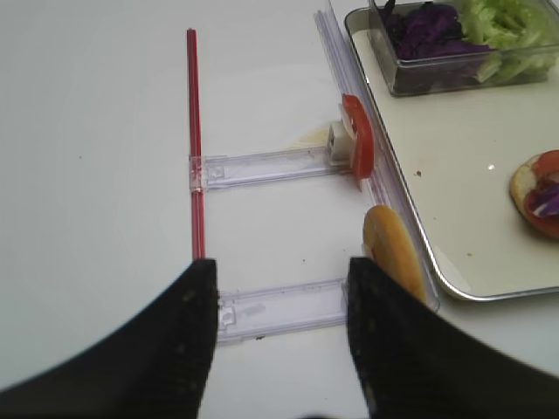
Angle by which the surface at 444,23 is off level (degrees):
5°
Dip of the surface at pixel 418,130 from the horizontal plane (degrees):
0°
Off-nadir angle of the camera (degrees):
31°
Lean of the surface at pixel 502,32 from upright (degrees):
83°
